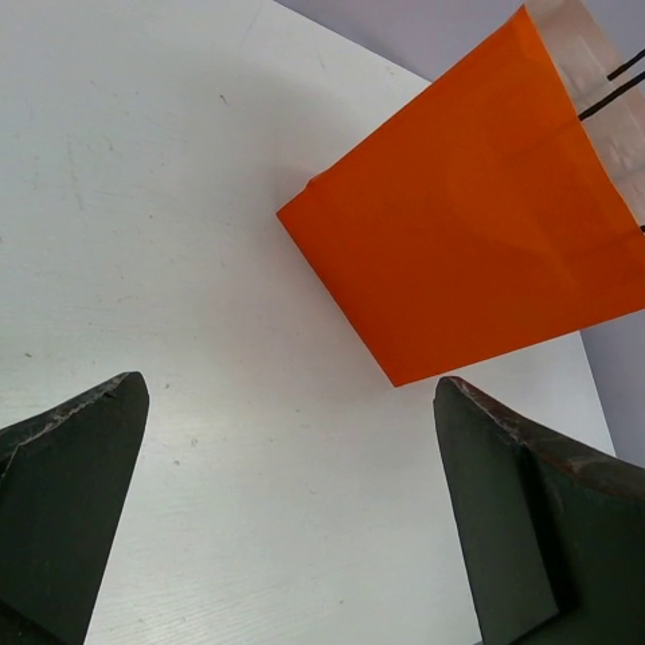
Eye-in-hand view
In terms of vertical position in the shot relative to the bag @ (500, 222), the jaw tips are further down.
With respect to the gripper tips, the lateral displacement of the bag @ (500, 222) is 5.4 in right.
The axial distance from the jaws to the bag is 8.1 in.
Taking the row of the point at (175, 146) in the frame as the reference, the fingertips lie below it.
